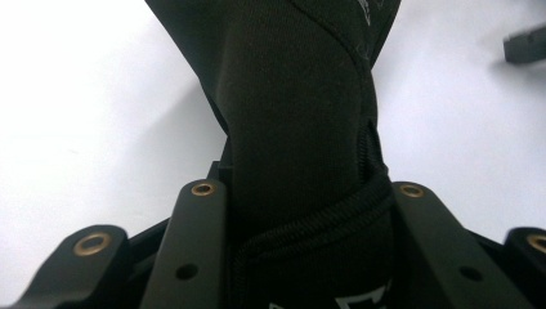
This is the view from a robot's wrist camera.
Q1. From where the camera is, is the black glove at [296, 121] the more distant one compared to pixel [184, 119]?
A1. no

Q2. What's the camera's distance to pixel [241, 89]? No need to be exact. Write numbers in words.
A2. seventy-three millimetres

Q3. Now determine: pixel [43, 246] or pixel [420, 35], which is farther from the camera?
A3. pixel [420, 35]

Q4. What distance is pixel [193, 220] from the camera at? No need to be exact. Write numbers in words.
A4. sixty-six millimetres

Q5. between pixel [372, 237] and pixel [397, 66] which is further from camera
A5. pixel [397, 66]

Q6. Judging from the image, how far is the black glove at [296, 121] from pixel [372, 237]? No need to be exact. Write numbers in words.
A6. thirty-four millimetres

